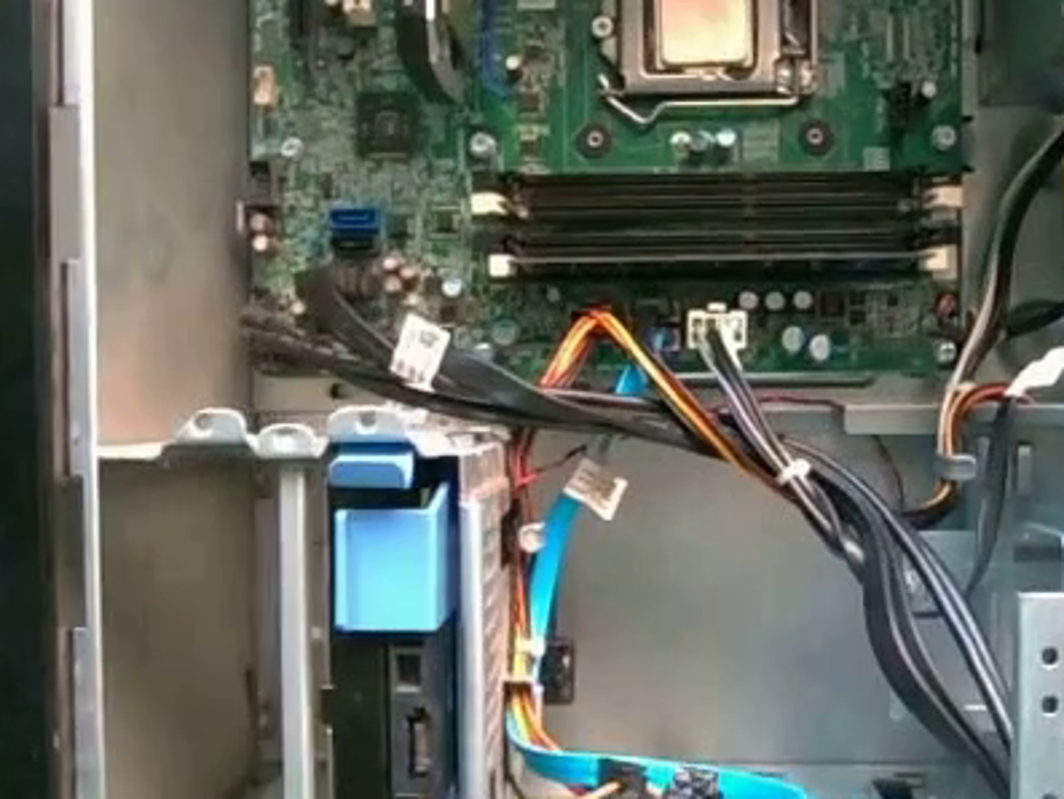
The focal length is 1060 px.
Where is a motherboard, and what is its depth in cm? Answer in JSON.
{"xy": [604, 36], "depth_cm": 36.0}
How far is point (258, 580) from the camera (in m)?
0.382
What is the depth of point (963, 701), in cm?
26.1
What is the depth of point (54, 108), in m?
0.216
